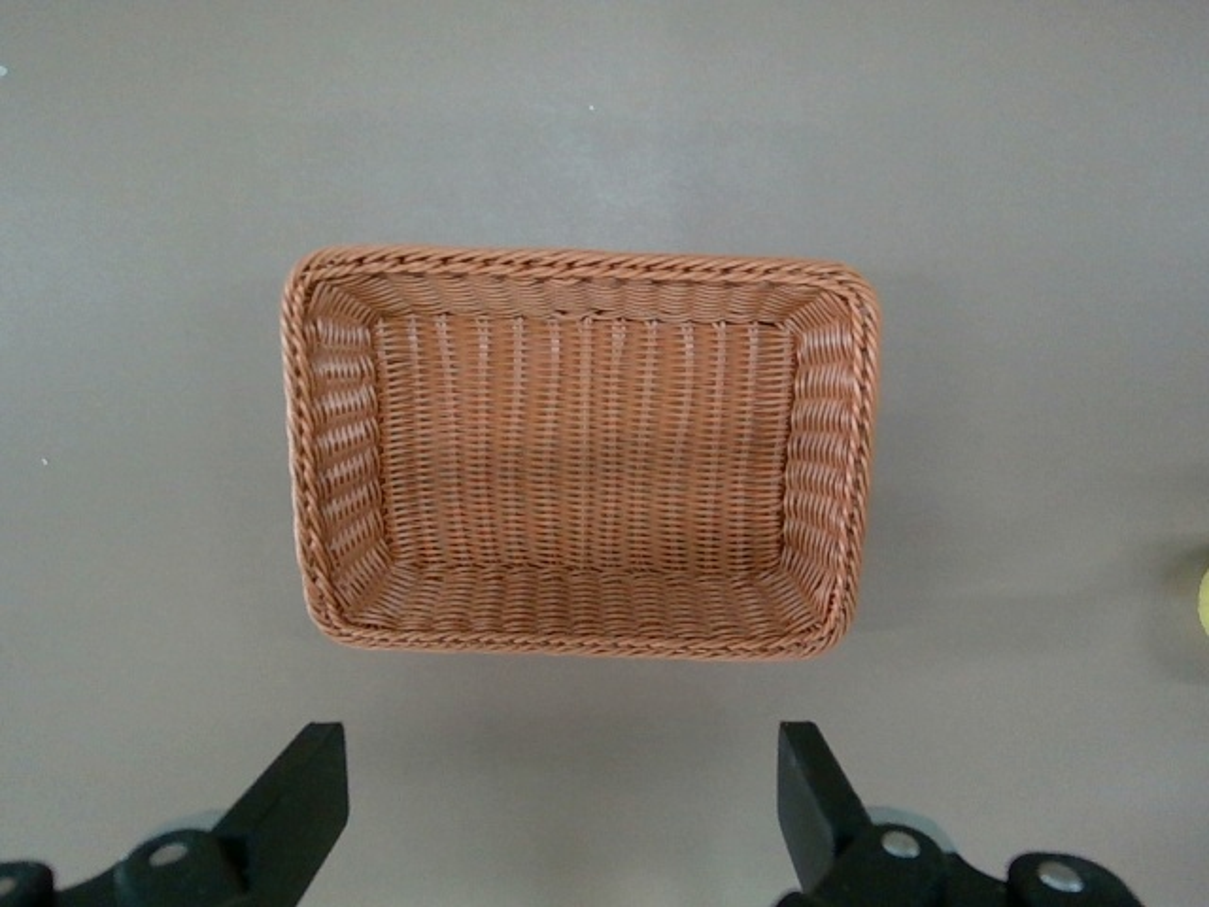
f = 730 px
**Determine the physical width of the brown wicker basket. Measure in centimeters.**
Around 24.1 cm, I'd say.

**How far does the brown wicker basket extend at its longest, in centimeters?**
34.1 cm, roughly.

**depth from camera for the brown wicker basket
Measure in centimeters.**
The brown wicker basket sits about 49.1 cm away.

